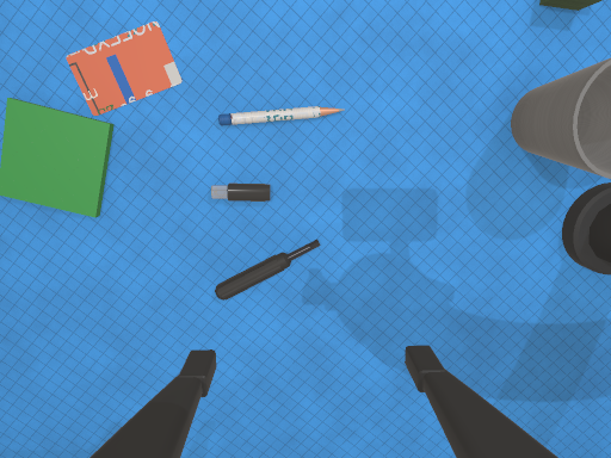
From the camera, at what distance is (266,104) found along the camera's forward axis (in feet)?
1.236

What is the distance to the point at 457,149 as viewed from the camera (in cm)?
39.4

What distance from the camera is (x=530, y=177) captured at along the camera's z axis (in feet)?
1.324

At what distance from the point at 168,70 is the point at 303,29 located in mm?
124

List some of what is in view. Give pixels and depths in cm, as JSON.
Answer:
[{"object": "card", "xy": [124, 68], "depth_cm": 36.3}, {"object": "screwdriver", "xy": [260, 272], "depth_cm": 39.6}, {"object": "cup", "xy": [556, 119], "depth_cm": 30.9}, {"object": "plug", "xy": [241, 192], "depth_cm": 37.9}, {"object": "tile", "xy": [54, 158], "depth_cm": 37.0}, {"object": "pen", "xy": [276, 115], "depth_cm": 37.0}]

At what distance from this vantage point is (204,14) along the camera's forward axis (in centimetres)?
35.7

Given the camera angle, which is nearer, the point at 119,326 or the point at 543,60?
the point at 543,60

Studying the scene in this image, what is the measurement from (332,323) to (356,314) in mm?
27

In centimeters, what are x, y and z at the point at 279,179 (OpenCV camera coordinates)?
(-2.4, -4.7, 39.3)

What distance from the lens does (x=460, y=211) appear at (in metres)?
0.408

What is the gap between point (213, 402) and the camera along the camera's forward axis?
444 mm

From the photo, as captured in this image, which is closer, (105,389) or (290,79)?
(290,79)

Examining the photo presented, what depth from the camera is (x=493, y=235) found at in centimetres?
41.6

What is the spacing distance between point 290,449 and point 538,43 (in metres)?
0.479

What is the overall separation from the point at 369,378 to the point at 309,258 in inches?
5.93

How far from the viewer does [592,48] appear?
0.379 metres

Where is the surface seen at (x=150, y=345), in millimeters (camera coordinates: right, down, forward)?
(-158, 119, 426)

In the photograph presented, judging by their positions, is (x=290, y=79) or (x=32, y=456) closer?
(x=290, y=79)
